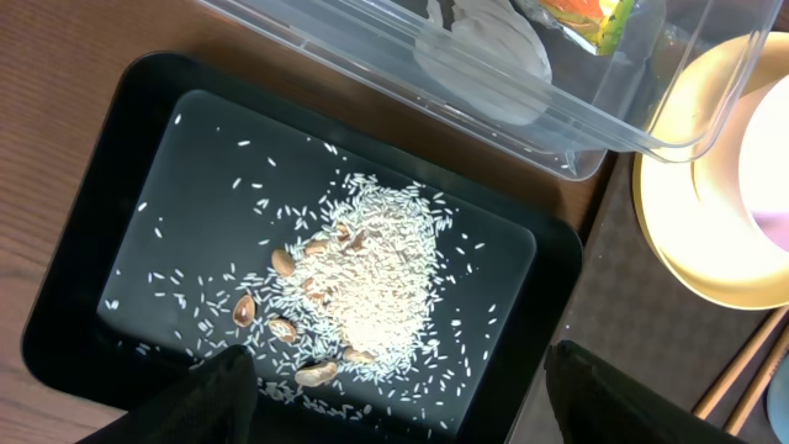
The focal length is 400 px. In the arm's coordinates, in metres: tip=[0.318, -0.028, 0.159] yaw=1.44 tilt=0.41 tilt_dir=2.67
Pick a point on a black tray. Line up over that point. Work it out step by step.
Black tray: pixel (170, 86)
Going straight down, the gripper lands at: (358, 258)
Offset right in the picture ≈ -0.107 m
Offset up in the picture ≈ 0.101 m
Picture right, in the arm's axes = (cos(yaw), sin(yaw)) = (cos(1.44), sin(1.44)) = (0.130, 0.991)
Picture up, in the arm's axes = (-sin(yaw), cos(yaw)) = (-0.991, 0.130)
Move = offset right × picture right + offset up × picture up = -0.107 × (0.130, 0.991) + 0.101 × (-0.991, 0.130) = (-0.114, -0.093) m
Target = tip + move = (0.318, -0.028) + (-0.114, -0.093) = (0.204, -0.121) m
Length of the move = √((-0.114)² + (-0.093)²) = 0.147 m
Lined up before the move (within 0.02 m)? 0.147 ≥ 0.02, so no
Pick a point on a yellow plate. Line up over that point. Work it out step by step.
Yellow plate: pixel (727, 275)
Going straight down, the gripper lands at: (358, 258)
Offset right in the picture ≈ 0.270 m
Offset up in the picture ≈ -0.016 m
Picture right, in the arm's axes = (cos(yaw), sin(yaw)) = (cos(1.44), sin(1.44)) = (0.130, 0.991)
Picture up, in the arm's axes = (-sin(yaw), cos(yaw)) = (-0.991, 0.130)
Move = offset right × picture right + offset up × picture up = 0.270 × (0.130, 0.991) + (-0.016) × (-0.991, 0.130) = (0.051, 0.265) m
Target = tip + move = (0.318, -0.028) + (0.051, 0.265) = (0.369, 0.237) m
Length of the move = √(0.051² + 0.265²) = 0.270 m
Lined up before the move (within 0.02 m)? 0.270 ≥ 0.02, so no
